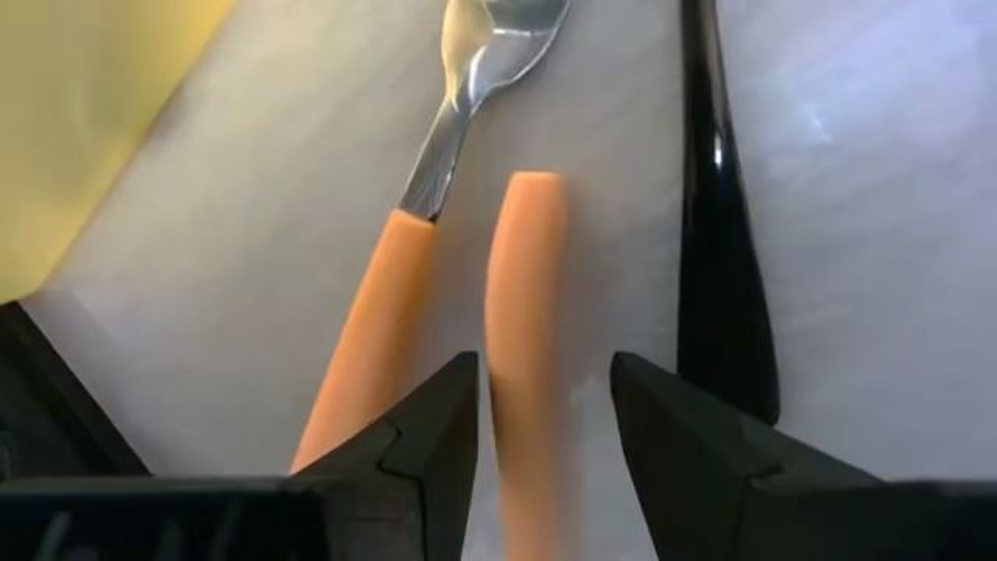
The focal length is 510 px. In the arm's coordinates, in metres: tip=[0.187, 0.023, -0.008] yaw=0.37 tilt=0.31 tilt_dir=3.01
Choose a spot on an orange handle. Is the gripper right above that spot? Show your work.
Orange handle: pixel (524, 312)
Where the gripper would land: (549, 373)
Error right in the image ≈ -0.004 m
Error up in the image ≈ 0.014 m
Image right, in the arm's axes = (cos(yaw), sin(yaw)) = (cos(0.37), sin(0.37)) = (0.932, 0.362)
Image up, in the arm's axes = (-sin(yaw), cos(yaw)) = (-0.362, 0.932)
Move = error right × image right + error up × image up = -0.004 × (0.932, 0.362) + 0.014 × (-0.362, 0.932) = (-0.009, 0.012) m
Goal = tip + move = (0.187, 0.023) + (-0.009, 0.012) = (0.178, 0.035) m
Length of the move = √((-0.009)² + 0.012²) = 0.015 m
Lined up (within 0.02 m)? 0.015 < 0.02, so yes
